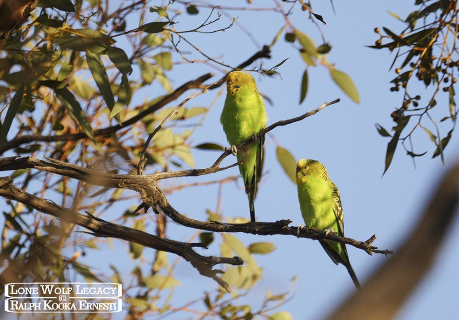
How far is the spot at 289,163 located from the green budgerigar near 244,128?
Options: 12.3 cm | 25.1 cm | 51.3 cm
12.3 cm
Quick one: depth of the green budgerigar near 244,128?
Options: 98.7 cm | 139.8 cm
98.7 cm
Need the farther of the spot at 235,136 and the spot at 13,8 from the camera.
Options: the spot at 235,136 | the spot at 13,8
the spot at 235,136
